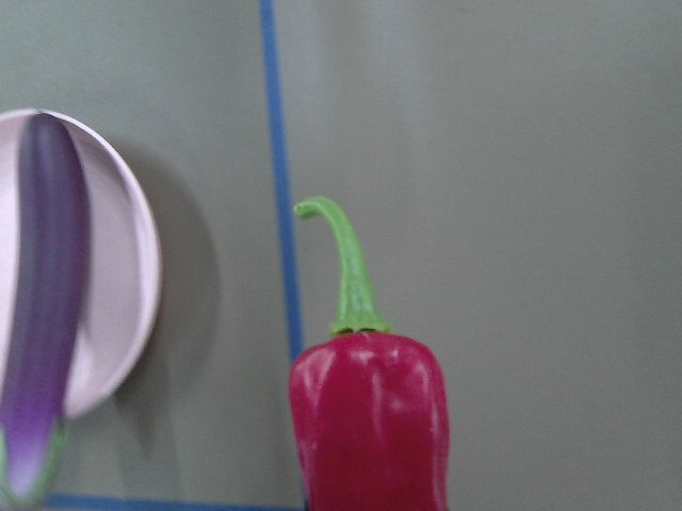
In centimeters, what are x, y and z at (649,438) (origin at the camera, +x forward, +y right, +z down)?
(25.6, 16.0, 9.4)

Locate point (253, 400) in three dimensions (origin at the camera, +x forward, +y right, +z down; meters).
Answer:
(0.312, -0.056, 0.091)

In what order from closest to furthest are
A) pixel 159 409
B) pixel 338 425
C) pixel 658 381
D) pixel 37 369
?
pixel 338 425 → pixel 658 381 → pixel 37 369 → pixel 159 409

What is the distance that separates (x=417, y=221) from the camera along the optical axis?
0.953 feet

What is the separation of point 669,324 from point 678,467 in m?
0.07

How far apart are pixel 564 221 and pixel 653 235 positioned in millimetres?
44

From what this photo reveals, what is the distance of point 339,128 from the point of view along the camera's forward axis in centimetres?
30.3

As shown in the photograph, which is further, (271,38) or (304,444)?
(271,38)

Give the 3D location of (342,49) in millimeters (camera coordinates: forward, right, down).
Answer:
(305, 1, -129)

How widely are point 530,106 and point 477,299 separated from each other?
11.2 centimetres

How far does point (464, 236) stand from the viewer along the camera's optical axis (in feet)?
0.93

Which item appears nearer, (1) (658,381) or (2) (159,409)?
(1) (658,381)

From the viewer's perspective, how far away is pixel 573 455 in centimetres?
26.5

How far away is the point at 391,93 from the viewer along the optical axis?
0.30 meters

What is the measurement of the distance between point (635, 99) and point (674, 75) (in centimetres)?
2.2

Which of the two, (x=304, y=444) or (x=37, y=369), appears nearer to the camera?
(x=304, y=444)

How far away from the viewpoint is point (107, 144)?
312 millimetres

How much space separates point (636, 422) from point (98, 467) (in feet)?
1.11

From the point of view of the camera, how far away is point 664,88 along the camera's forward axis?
25.9 centimetres

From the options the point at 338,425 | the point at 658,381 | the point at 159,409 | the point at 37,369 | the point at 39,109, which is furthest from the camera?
the point at 39,109

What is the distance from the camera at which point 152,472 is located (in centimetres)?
33.0

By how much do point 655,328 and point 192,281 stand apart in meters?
0.27

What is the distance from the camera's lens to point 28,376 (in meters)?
0.29
